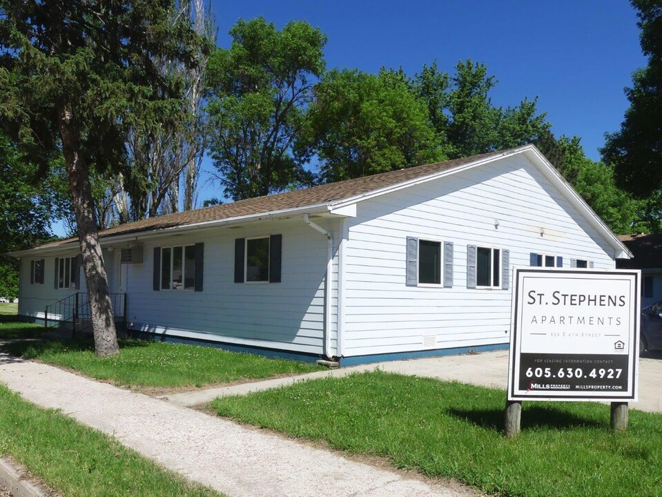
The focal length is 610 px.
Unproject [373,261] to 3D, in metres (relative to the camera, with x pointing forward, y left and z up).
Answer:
(12.46, -0.88, -0.26)

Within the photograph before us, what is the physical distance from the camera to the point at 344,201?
37.0ft

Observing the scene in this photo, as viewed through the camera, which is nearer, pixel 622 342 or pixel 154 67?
pixel 622 342

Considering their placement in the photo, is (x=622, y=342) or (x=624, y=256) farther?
(x=624, y=256)

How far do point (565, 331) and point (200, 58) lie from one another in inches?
1137

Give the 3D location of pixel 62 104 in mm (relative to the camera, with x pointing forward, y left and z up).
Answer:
(12227, 5394, 2891)

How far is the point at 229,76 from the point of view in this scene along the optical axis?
36.4 m

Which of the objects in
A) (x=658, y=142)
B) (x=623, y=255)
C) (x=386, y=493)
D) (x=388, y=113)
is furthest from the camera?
(x=388, y=113)

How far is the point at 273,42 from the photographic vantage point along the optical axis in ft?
115

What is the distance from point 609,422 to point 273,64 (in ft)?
104

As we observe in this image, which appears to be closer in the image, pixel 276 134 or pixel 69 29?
pixel 69 29

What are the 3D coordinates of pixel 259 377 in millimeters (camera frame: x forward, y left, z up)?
(10570, 1247, -2248)

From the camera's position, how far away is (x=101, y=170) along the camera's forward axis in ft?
46.6

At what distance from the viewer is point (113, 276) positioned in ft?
64.0

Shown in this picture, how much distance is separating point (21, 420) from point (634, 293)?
7135 mm

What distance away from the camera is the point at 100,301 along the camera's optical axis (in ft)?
41.9

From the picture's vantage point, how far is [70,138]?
41.5 feet

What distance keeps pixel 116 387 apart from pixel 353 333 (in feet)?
14.7

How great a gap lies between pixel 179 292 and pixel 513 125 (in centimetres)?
3073

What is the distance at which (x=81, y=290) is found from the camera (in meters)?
21.3

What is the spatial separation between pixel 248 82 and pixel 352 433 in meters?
32.6

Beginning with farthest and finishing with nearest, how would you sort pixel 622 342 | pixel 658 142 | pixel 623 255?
pixel 658 142
pixel 623 255
pixel 622 342

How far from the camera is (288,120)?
3609 centimetres
